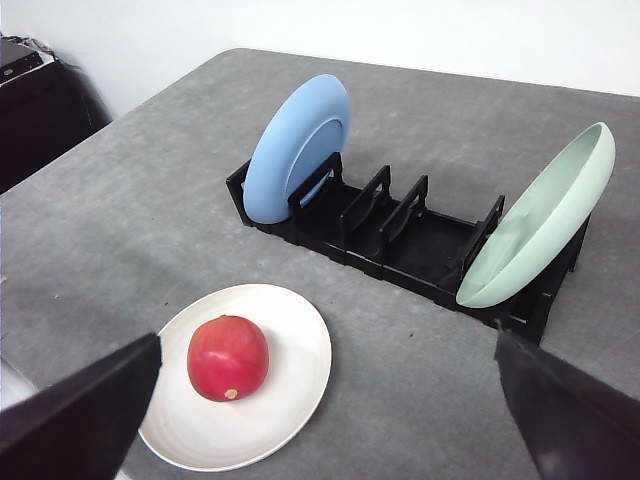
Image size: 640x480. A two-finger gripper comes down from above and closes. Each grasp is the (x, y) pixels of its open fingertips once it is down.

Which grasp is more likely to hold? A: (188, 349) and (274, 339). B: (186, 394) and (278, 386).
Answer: A

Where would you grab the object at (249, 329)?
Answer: [[184, 359], [274, 356]]

